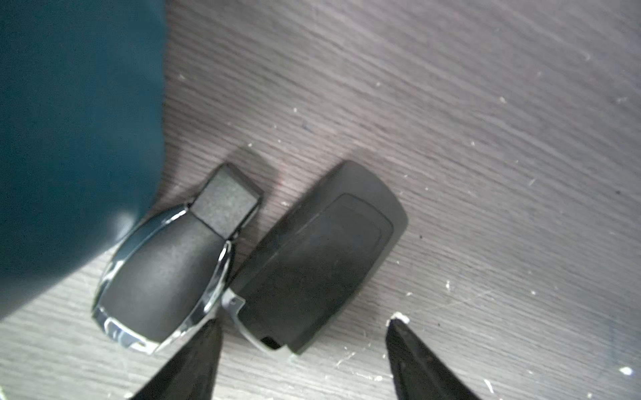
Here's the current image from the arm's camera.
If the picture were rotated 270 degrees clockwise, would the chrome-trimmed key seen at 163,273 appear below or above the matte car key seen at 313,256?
below
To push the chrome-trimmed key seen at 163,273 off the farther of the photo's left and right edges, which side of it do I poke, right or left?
left
